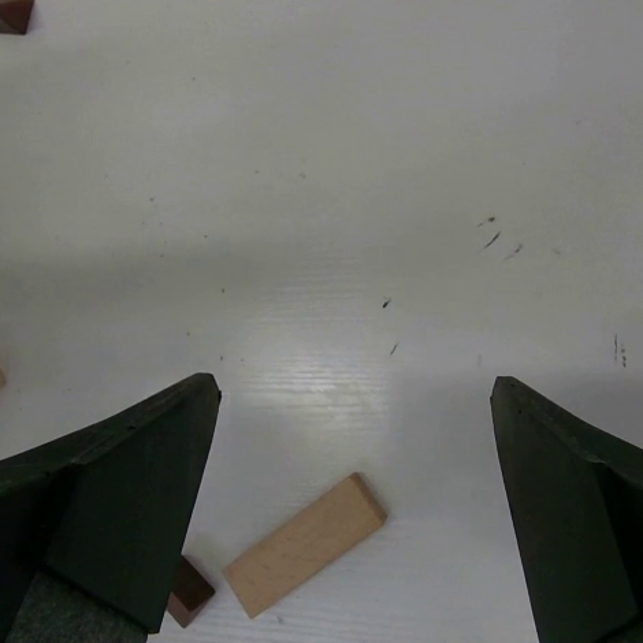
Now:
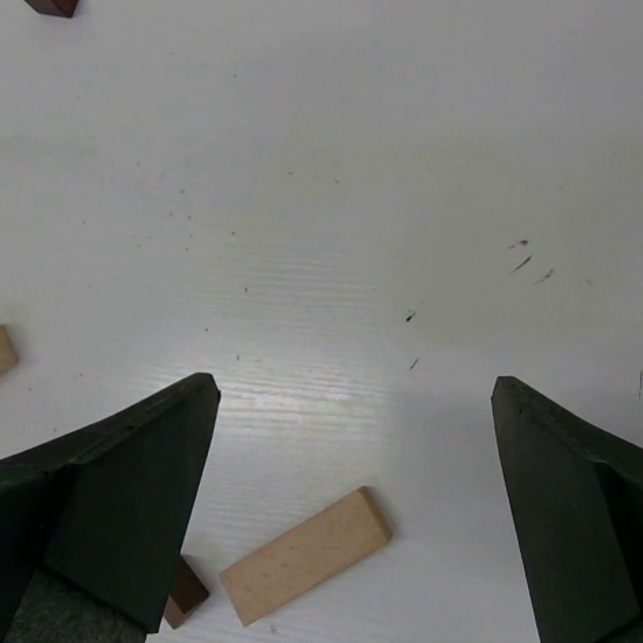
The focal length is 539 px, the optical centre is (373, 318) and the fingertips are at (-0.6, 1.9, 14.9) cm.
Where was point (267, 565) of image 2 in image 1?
[267, 558]
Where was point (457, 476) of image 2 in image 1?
[445, 455]
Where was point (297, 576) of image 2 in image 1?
[297, 566]
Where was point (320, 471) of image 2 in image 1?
[312, 462]
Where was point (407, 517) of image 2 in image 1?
[399, 499]
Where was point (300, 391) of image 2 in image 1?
[285, 386]
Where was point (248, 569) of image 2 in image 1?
[249, 563]
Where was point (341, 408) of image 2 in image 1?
[326, 398]
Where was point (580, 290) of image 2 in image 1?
[550, 262]
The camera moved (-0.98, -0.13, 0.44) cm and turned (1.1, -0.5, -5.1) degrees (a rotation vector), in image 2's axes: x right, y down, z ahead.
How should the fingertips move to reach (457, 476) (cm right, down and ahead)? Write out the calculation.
Same point in image 1: (445, 455)
Lens distortion: small
Without the rotation = (445, 455) rotated by (-1.1, 0.5, 5.1) degrees = (437, 472)
Disparity in x = 437 - 457 = -20 px
Pixels from centre = 437 - 373 = 64 px
Depth = (focal length · move right - pixels from centre · move ahead) / disparity = (539 · (-0.98) - 64 · 0.44) / (-20) = (-528.22 - 28.16) / (-20) = -556.38 / (-20) = 27.8 cm
Right of the camera = (x - centre x) · depth / focal length = (457 - 373) · 27.8 / 539 = 4.3 cm
Down from the camera = (y - centre y) · depth / focal length = (476 - 318) · 27.8 / 539 = 8.1 cm
Offset = (right, down, depth) - fingertips = (4.3, 8.1, 27.8) - (-0.6, 1.9, 14.9) = (4.9, 6.2, 12.9) cm
Between the fingers? no
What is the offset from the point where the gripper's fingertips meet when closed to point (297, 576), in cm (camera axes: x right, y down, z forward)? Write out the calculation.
Same point in image 1: (297, 566)
Lens distortion: small
Without the rotation = (297, 566) rotated by (-1.1, 0.5, 5.1) degrees = (279, 571)
Disparity in x = 279 - 297 = -18 px
Pixels from centre = 279 - 373 = -94 px
Depth = (focal length · move right - pixels from centre · move ahead) / disparity = (539 · (-0.98) - (-94) · 0.44) / (-18) = (-528.22 - (-41.36)) / (-18) = -486.86 / (-18) = 27.0 cm
Right of the camera = (x - centre x) · depth / focal length = (297 - 373) · 27.0 / 539 = -3.8 cm
Down from the camera = (y - centre y) · depth / focal length = (576 - 318) · 27.0 / 539 = 12.9 cm
Offset = (right, down, depth) - fingertips = (-3.8, 12.9, 27.0) - (-0.6, 1.9, 14.9) = (-3.2, 11.0, 12.1) cm
Between the fingers? no
